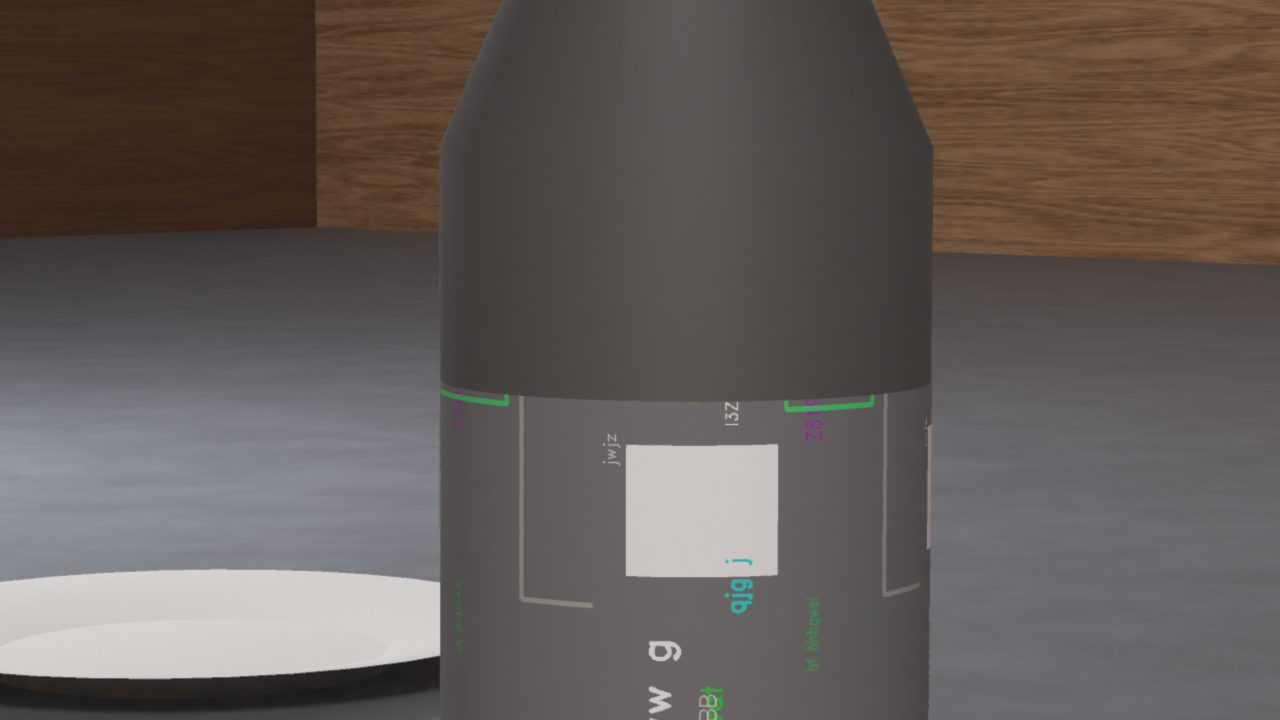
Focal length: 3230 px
Tell me: the surface at (x=246, y=655) or the surface at (x=755, y=580), which is nearer the camera? -> the surface at (x=755, y=580)
Tell me the distance from the viewpoint to the surface at (x=388, y=65). -> 4.96 meters
Is it the surface at (x=927, y=90) or the plate at (x=211, y=631) that's closer to the camera? -> the plate at (x=211, y=631)
Tell me the distance from the camera to the surface at (x=77, y=195). -> 4.73 meters
